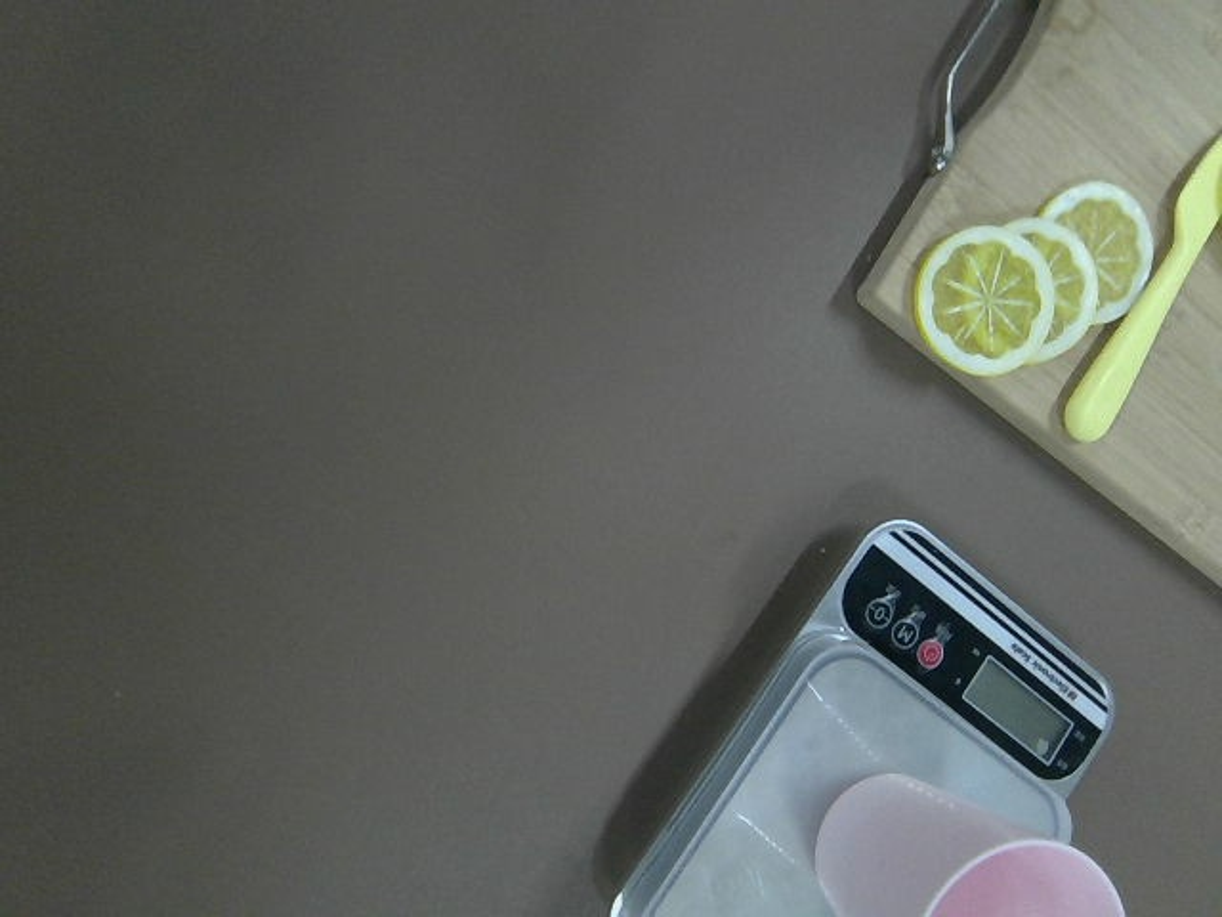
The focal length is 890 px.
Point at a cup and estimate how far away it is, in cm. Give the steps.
Pixel: (905, 849)
Edge pixels: (816, 845), (1068, 845)
Apparent size = 1068 - 816 = 252 px
Real size ≈ 8.8 cm
Distance from the camera = focal length × real size / apparent size = 890 × 8.8 / 252 = 31.1 cm
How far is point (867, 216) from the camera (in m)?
0.37
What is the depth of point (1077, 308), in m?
0.36
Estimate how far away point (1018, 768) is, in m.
0.36
